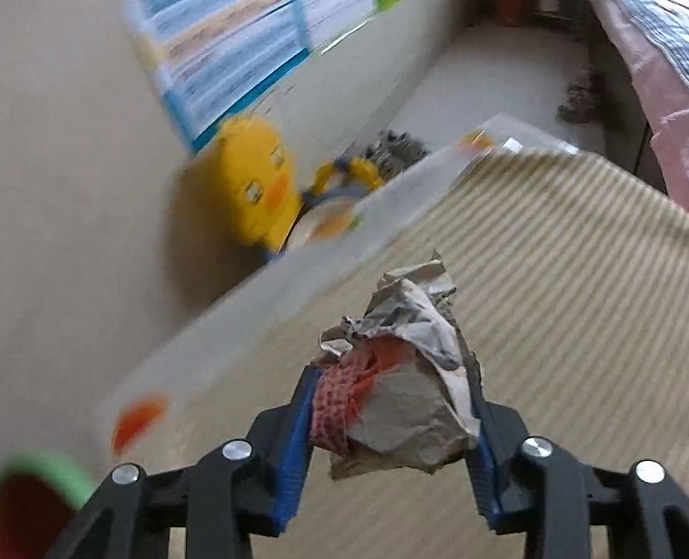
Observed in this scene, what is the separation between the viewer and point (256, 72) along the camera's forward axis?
0.642 metres

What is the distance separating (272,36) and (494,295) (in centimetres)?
67.0

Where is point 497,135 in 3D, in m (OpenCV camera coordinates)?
(0.158, -0.154, 0.368)

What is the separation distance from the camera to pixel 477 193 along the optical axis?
1.055 ft

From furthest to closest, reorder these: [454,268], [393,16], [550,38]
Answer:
[550,38] → [393,16] → [454,268]

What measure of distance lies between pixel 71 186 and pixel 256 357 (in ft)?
1.189

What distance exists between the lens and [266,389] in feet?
0.835

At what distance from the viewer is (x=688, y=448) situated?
0.157 meters

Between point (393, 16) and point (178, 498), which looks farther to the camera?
point (393, 16)

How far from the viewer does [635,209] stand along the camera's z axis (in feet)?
0.904

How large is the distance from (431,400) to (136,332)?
588 mm

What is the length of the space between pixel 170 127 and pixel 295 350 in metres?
0.445

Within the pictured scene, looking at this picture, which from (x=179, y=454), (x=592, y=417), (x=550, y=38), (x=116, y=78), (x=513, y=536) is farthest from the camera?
(x=550, y=38)

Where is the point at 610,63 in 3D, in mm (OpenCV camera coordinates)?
(1077, -920, 1145)

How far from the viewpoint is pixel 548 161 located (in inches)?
12.74

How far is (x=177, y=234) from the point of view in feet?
1.951

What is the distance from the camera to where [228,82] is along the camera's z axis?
23.39 inches

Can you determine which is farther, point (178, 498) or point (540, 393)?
point (540, 393)

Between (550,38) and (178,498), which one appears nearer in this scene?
(178,498)

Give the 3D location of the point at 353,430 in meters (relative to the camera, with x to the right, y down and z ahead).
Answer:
(0.002, 0.038, 0.093)

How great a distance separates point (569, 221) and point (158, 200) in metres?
0.546

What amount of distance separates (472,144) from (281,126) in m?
0.509

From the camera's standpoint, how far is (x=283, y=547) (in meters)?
0.188
